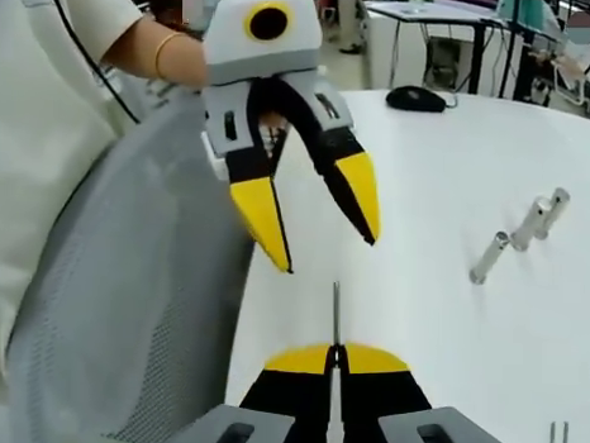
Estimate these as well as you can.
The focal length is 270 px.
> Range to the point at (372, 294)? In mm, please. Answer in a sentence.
The point at (372, 294) has a depth from the camera of 219 mm.
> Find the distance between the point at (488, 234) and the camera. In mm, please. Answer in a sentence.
From the lens, the point at (488, 234) is about 228 mm away.
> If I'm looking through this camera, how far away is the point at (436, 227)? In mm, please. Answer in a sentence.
The distance from the camera to the point at (436, 227) is 249 mm.
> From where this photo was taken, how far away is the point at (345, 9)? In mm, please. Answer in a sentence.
The camera sees the point at (345, 9) at a depth of 2625 mm.
